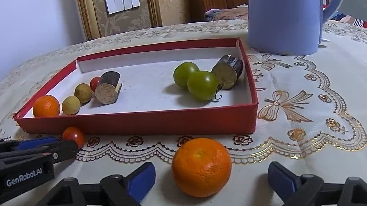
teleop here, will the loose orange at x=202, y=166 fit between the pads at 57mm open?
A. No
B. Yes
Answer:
B.
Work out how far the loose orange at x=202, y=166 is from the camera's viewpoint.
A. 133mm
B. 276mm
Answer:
A.
